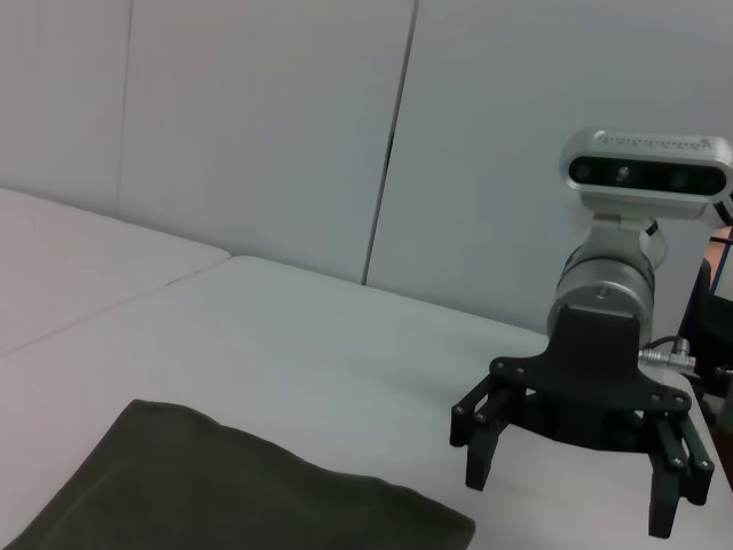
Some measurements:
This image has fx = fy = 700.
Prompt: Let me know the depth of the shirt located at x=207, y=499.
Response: ~44.4cm.

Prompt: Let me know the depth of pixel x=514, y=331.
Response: ~86.6cm.

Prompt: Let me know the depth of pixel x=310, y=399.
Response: ~59.7cm.

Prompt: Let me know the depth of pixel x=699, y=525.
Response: ~51.7cm.

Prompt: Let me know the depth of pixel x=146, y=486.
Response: ~44.5cm.

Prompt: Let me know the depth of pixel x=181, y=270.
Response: ~85.9cm.

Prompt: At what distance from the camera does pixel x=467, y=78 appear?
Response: ~84.3cm.

